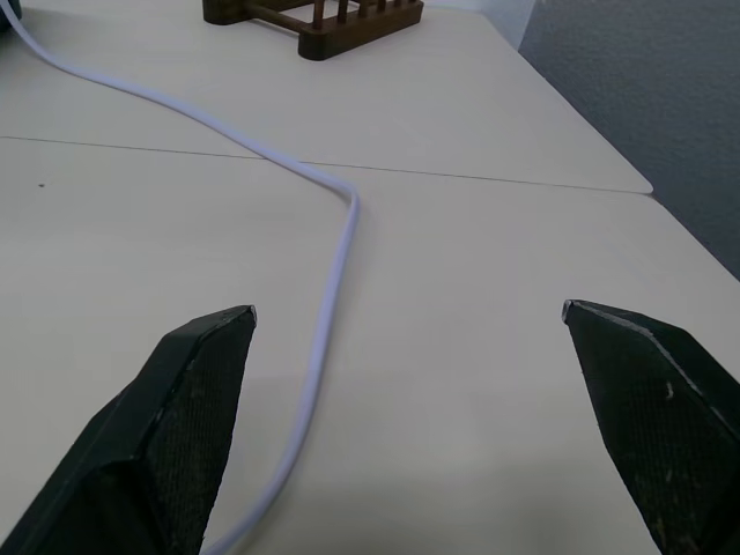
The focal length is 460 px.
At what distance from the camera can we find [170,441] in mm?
62

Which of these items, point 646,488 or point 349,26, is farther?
point 349,26

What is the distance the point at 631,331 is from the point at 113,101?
0.30 m

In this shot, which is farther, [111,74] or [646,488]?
[111,74]

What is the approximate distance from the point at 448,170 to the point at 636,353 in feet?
0.69

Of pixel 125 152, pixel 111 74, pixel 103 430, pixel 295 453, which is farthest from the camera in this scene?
pixel 111 74

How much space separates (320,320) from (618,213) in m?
0.20

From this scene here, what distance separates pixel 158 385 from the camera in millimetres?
65

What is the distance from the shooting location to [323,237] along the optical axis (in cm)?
20.6

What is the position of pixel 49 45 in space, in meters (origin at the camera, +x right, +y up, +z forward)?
(-0.220, 0.162, 0.315)

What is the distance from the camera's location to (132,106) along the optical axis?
0.884 ft

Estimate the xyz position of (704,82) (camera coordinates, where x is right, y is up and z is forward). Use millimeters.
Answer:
(316, 180, 418)

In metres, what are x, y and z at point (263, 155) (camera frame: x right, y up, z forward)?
(-0.055, 0.067, 0.250)

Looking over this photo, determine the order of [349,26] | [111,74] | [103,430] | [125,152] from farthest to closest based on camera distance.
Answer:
[349,26], [111,74], [125,152], [103,430]

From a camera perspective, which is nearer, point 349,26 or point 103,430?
point 103,430

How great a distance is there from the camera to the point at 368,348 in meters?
0.16

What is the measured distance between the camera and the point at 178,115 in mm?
271

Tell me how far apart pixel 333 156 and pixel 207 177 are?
0.07 m

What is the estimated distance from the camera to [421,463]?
0.437 feet

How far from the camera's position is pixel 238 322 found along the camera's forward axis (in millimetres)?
91

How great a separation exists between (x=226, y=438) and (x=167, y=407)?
0.078 ft

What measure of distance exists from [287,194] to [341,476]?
14.3 cm

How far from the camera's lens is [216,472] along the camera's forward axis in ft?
0.26
